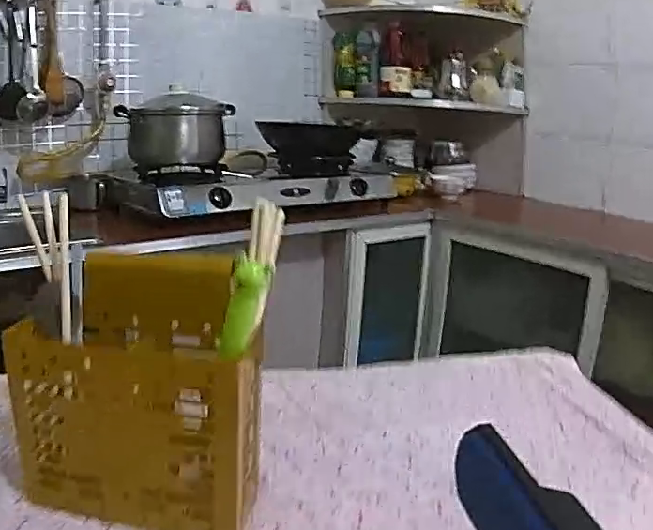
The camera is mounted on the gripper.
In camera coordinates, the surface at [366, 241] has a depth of 4.9 ft.
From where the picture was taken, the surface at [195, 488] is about 1.1 ft away.
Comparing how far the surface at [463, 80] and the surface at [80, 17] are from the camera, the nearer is the surface at [80, 17].
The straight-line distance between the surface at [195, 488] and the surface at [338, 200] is 4.0 ft.
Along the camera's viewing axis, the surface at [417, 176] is 6.1 ft out.
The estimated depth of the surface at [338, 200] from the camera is 4.9 ft.
